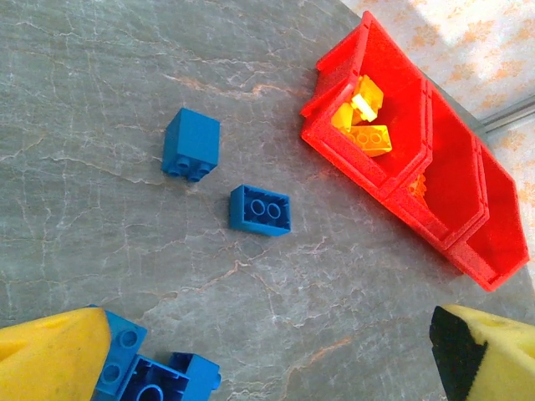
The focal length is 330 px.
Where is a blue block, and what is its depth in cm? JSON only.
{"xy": [190, 158], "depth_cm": 22.9}
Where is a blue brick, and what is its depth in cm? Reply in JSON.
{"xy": [129, 334], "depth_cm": 16.6}
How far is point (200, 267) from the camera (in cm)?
24.0
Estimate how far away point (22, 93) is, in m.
0.21
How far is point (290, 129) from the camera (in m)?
0.35
